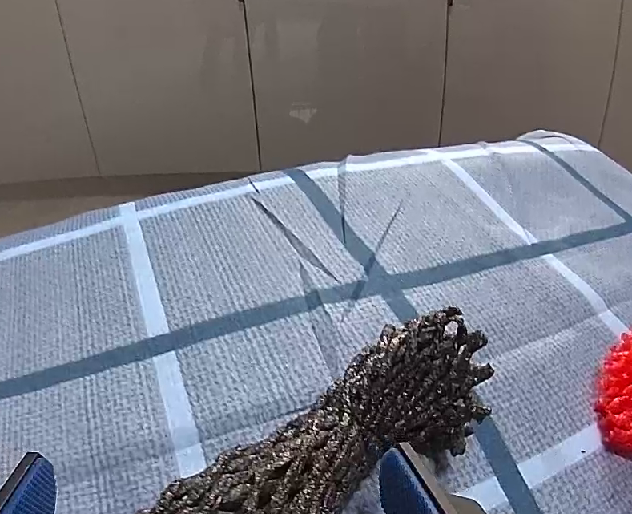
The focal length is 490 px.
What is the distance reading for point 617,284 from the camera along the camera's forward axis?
24.1cm

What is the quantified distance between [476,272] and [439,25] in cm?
89.3

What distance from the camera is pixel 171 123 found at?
1115 mm

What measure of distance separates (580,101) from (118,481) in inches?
47.71

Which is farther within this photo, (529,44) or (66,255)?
(529,44)

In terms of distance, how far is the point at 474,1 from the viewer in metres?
0.912

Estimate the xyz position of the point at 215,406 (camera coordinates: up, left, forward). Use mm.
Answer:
(-55, 36, 172)

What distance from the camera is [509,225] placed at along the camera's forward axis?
0.276 meters

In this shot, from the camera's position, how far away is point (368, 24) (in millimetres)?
964

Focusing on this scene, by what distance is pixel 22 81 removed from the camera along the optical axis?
3.374ft

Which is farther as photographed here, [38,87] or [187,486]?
[38,87]

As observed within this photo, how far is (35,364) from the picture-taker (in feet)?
0.610

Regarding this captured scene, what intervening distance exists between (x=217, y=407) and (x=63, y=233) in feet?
0.521

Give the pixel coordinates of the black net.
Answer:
[316,480]

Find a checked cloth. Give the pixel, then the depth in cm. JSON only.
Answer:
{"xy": [75, 407], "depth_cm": 17.0}

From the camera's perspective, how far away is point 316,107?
3.565 feet

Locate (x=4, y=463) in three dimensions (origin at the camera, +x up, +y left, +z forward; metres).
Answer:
(-0.076, 0.115, 0.146)

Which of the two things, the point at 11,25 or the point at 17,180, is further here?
the point at 17,180

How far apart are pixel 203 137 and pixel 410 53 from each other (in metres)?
0.519
